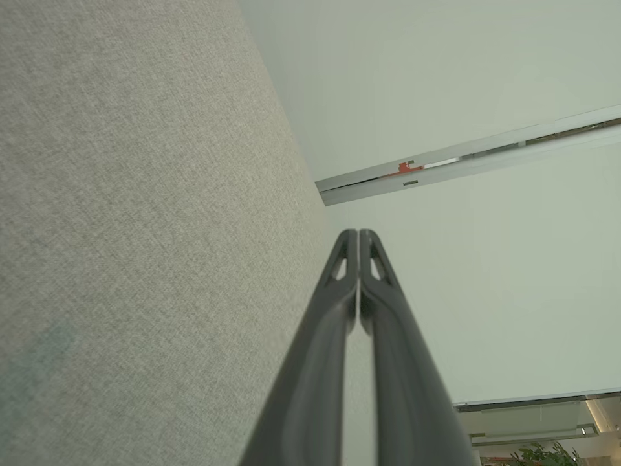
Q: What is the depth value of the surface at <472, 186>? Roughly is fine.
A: About 0.70 m.
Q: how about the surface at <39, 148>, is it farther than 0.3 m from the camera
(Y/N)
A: N.
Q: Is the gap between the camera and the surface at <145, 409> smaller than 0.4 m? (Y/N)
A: Y.
